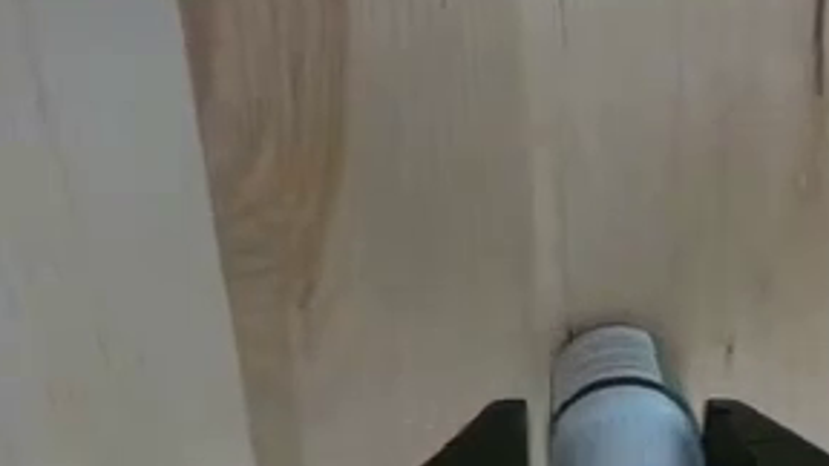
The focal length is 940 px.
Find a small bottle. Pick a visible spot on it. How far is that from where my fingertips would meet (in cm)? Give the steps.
Where the fingertips would meet: pixel (637, 453), depth ≈ 10.9 cm
Small bottle: pixel (623, 427), depth ≈ 10.4 cm
Forward = object depth − fingertip depth = 10.4 − 10.9 = -0.5 cm
Right of the fingertips ≈ -0.2 cm
Down from the fingertips ≈ -0.4 cm
Straight-line distance = √(forward² + right² + down²) = √((-0.5)² + (-0.2)² + (-0.4)²) = 0.7 cm
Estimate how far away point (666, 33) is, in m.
0.119
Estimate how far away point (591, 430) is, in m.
0.105
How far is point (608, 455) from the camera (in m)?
0.102
